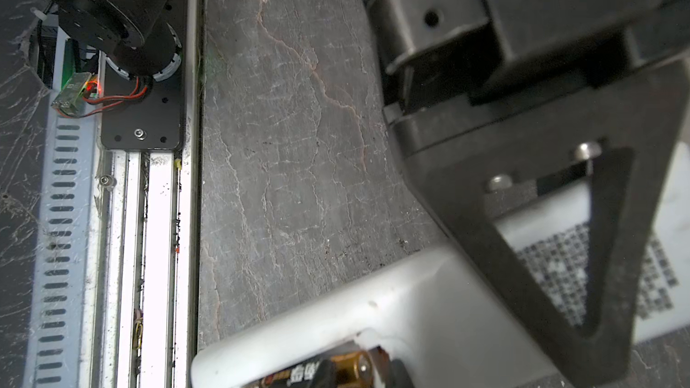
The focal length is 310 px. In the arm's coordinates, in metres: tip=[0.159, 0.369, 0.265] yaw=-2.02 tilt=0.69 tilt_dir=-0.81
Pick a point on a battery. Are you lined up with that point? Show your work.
Battery: pixel (285, 384)
Going straight down, the gripper lands at: (355, 367)
Gap right in the picture ≈ -0.021 m
Gap up in the picture ≈ -0.008 m
Picture right, in the arm's axes = (cos(yaw), sin(yaw)) = (cos(-2.02), sin(-2.02)) = (-0.434, -0.901)
Picture up, in the arm's axes = (-sin(yaw), cos(yaw)) = (0.901, -0.434)
Move = gap right · picture right + gap up · picture up = -0.021 · (-0.434, -0.901) + (-0.008) · (0.901, -0.434) = (0.002, 0.022) m
Goal = tip + move = (0.159, 0.369) + (0.002, 0.022) = (0.161, 0.391) m
Length of the move = √(0.002² + 0.022²) = 0.022 m
Lined up (within 0.02 m)? 0.022 ≥ 0.02, so no
